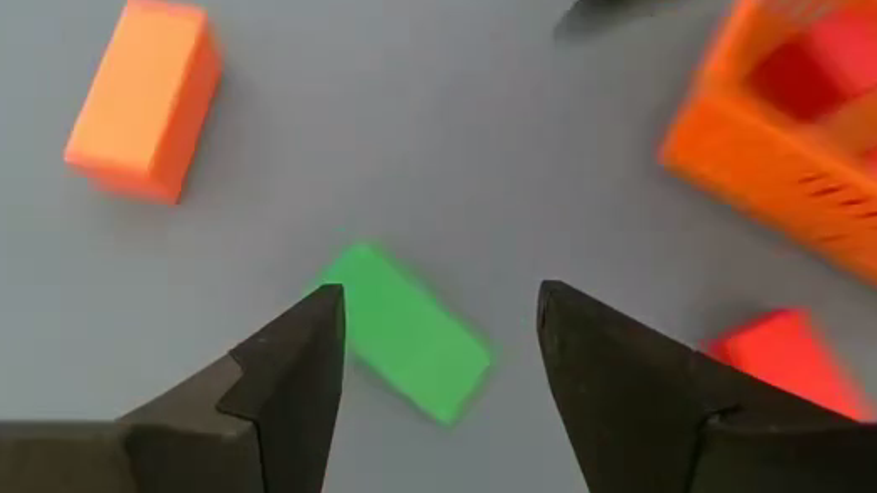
Q: I'm wondering whether the green block is less wide than 3 inches. True or false?
A: true
Q: Measure longest side of the green block.
A: 2.4 inches
Q: What depth would a depth sensor at the camera report for the green block?
A: 6.6 inches
